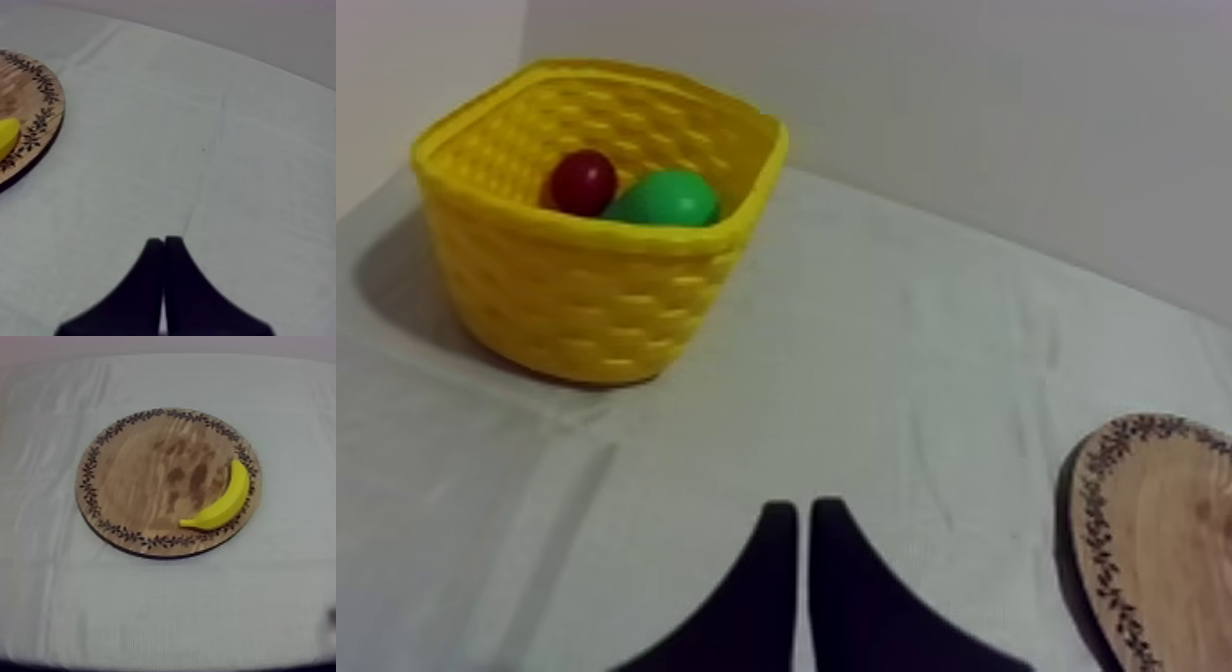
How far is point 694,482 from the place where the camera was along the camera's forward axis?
33.4 cm

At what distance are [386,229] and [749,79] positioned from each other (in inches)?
13.55

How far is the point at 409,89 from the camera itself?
45.7 cm

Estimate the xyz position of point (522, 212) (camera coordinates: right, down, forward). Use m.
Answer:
(-0.110, -0.052, 0.273)

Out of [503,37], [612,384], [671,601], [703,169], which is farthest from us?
[503,37]

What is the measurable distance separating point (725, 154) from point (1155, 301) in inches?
18.28

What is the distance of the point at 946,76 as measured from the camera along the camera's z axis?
574 mm

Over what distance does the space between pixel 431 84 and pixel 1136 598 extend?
24.22 inches

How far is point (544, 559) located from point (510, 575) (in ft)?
0.06

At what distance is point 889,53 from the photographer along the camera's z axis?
0.57m

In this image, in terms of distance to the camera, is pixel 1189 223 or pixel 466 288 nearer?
pixel 466 288

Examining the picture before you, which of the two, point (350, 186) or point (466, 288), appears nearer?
point (466, 288)

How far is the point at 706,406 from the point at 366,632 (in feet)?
0.71

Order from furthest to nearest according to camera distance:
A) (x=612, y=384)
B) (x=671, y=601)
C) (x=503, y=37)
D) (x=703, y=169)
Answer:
(x=503, y=37)
(x=703, y=169)
(x=612, y=384)
(x=671, y=601)

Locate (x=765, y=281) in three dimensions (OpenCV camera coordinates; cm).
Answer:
(-1.3, -3.8, 48.7)

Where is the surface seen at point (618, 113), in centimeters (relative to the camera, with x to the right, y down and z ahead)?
(-11.8, -15.8, 46.4)

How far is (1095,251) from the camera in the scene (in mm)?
633

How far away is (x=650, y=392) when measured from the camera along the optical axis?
375 mm

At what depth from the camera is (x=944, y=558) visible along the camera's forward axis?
1.086 feet

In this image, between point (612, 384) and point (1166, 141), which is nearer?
point (612, 384)

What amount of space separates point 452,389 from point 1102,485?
0.38 meters

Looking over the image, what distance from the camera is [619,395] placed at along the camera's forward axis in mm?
366

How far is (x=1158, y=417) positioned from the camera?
0.46 metres
